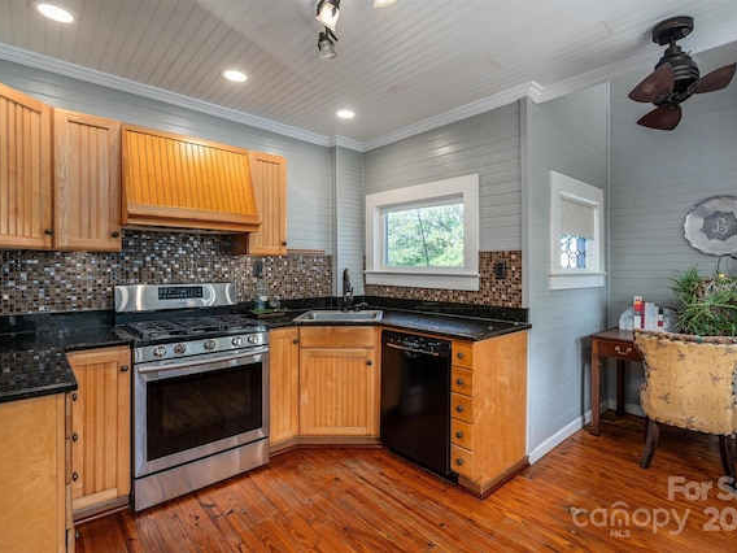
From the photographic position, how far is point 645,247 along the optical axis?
136 inches

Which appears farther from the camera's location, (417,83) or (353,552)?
(417,83)

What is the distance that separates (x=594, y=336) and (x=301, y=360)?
2.35 m

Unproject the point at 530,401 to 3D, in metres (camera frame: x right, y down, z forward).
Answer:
(1.15, 0.89, 2.71)

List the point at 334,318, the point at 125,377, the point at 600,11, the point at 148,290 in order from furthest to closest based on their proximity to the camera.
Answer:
the point at 334,318 → the point at 148,290 → the point at 125,377 → the point at 600,11

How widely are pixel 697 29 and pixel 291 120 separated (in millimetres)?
2752

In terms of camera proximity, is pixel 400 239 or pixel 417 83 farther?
pixel 400 239

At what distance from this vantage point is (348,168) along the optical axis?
12.8 feet

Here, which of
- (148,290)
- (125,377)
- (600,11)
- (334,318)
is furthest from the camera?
(334,318)

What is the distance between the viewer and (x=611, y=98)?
366 centimetres

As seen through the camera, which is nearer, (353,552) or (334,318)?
(353,552)

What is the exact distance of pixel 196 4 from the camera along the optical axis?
6.22 ft

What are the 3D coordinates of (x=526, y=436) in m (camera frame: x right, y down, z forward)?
(1.11, 1.13, 2.69)

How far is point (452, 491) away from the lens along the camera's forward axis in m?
2.39

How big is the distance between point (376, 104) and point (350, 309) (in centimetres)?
181

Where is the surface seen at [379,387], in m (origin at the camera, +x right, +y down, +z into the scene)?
(0.09, 0.84, 2.94)

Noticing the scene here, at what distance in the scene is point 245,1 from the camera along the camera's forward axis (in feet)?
6.12

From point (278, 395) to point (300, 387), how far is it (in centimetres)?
17

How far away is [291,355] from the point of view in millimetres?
2890

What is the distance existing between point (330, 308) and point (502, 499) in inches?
83.9

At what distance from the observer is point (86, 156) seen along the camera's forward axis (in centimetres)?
241

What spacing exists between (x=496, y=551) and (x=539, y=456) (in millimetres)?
1097

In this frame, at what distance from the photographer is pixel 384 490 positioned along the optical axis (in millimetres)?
2422
